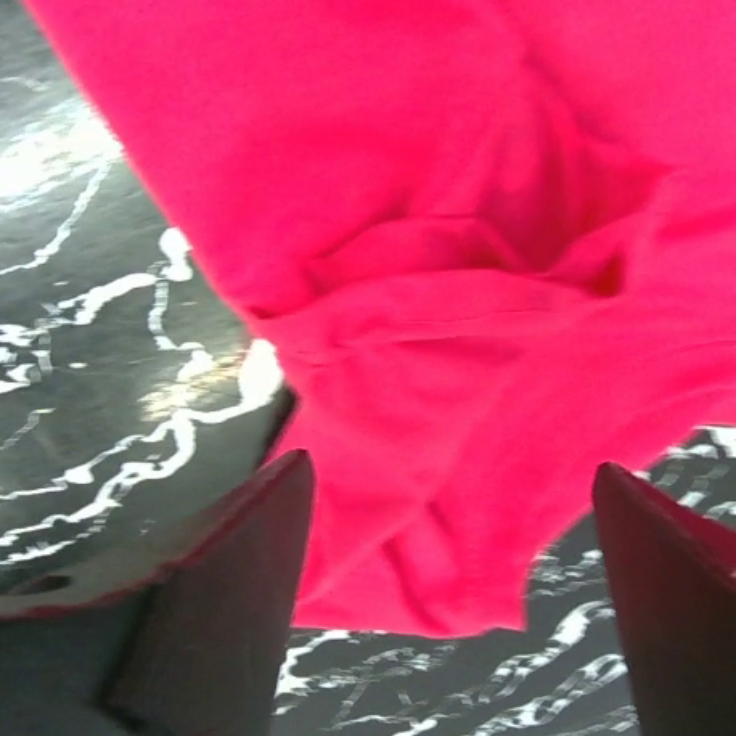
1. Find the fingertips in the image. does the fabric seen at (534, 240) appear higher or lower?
higher
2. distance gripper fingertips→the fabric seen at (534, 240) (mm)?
76mm
